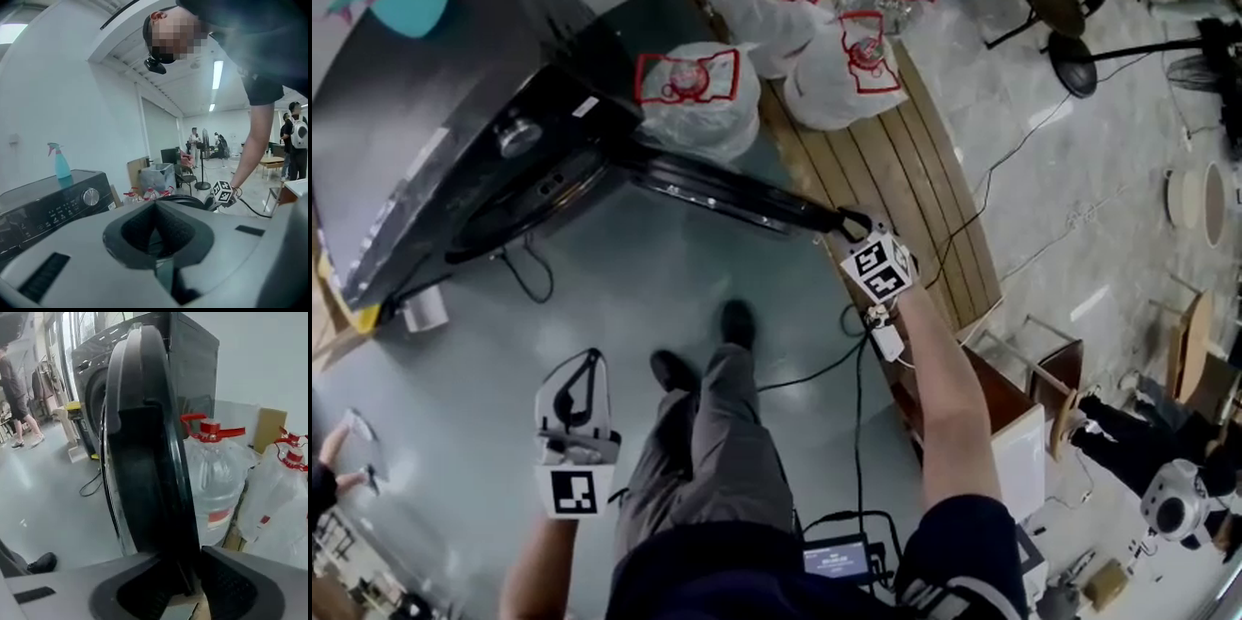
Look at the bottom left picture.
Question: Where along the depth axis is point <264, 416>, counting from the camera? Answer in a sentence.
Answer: The image puts point <264, 416> at a depth of 80.5 centimetres.

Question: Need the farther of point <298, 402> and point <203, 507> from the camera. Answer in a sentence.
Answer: Of point <298, 402> and point <203, 507>, the one sitting further away is point <298, 402>.

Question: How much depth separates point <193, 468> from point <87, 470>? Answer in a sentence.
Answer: Behind point <193, 468>, at a greater camera distance, sits point <87, 470>, by 89.0 centimetres.

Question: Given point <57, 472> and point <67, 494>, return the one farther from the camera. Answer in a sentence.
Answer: Depth comparison of point <57, 472> and point <67, 494>: the farther is point <57, 472>.

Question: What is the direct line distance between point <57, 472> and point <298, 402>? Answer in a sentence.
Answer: distance from point <57, 472> to point <298, 402> is roughly 212.1 centimetres

